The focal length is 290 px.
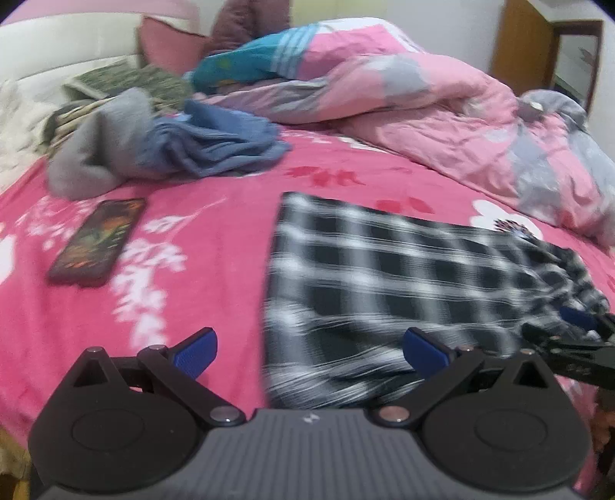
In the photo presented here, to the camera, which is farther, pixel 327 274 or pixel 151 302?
pixel 327 274

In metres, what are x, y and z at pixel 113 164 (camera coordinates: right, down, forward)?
(-0.288, -0.144, 0.331)

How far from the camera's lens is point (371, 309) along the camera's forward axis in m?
0.230

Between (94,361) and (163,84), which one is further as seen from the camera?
(163,84)

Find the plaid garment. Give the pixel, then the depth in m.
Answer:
[384, 284], 0.260 m

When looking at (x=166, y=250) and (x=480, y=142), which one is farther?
(x=480, y=142)

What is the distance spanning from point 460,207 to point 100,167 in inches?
24.21

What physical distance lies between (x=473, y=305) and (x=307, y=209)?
0.215 metres

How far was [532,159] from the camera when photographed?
54.8 cm

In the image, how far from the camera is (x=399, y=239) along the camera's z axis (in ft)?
1.057

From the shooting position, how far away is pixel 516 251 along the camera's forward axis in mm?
344

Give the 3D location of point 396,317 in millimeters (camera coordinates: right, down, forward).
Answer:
(70, 44, 225)

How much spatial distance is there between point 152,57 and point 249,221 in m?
1.028

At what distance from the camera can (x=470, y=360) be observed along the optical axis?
78 mm

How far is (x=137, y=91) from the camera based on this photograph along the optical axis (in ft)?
1.025

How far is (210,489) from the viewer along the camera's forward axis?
0.035 metres

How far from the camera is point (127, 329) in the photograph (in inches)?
7.05

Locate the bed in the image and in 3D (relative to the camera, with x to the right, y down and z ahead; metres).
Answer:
(215, 245), at (-0.095, -0.018, 0.276)

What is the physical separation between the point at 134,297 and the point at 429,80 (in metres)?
0.783
